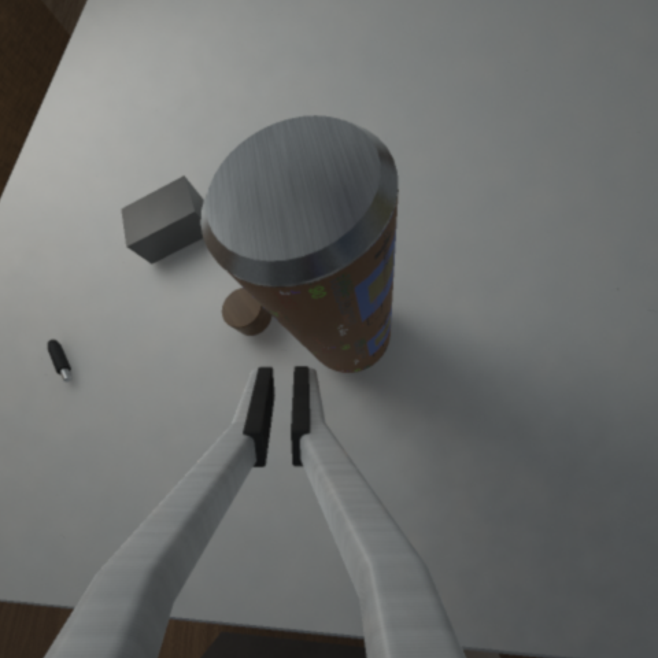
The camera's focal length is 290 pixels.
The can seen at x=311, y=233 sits 6.4 centimeters from the camera.
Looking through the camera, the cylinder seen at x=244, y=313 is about 19.1 centimeters away.
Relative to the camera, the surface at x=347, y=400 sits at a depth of 18.4 centimeters.
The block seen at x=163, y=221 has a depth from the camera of 21.9 centimeters.
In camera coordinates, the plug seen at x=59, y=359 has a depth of 22.2 centimeters.
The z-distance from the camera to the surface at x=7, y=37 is 46.9 centimeters.
